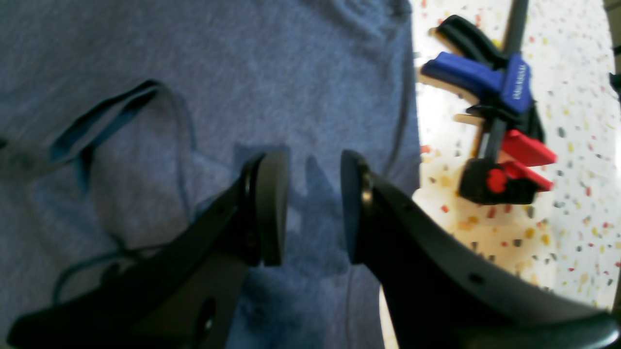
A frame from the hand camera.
Query: distance from camera to the spot at pixel (156, 188) (millimetres)?
Result: 153
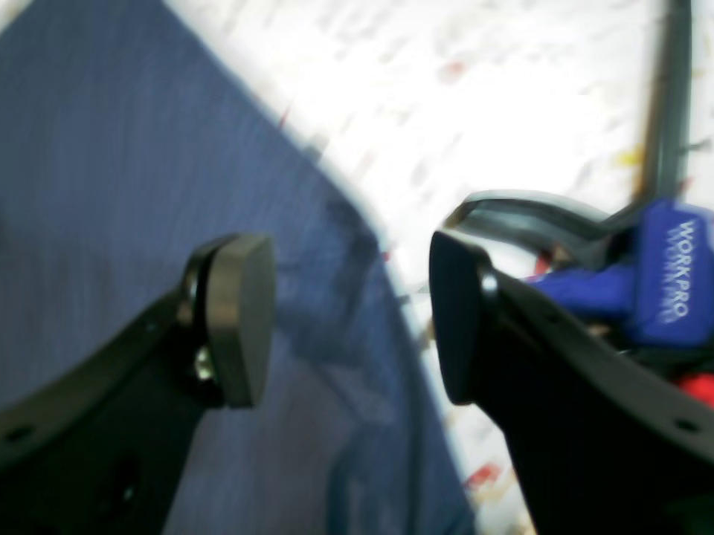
Query: distance from camera to the spot at pixel (341, 272) (millimetres)?
Result: 199
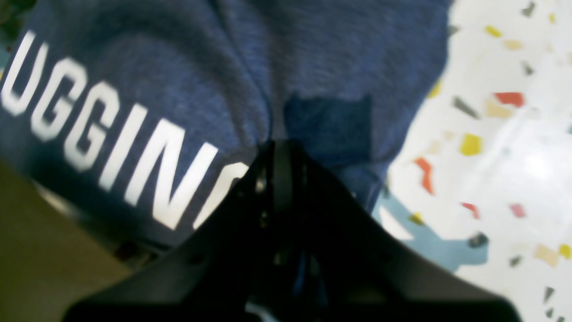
Query: distance from camera to the spot at pixel (511, 252) (millimetres)?
Result: 134
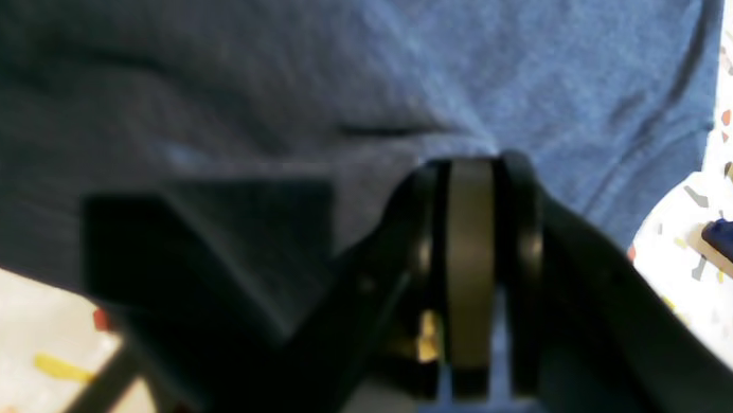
Query: distance from camera to the spot at pixel (599, 255) (millimetres)?
Result: 79
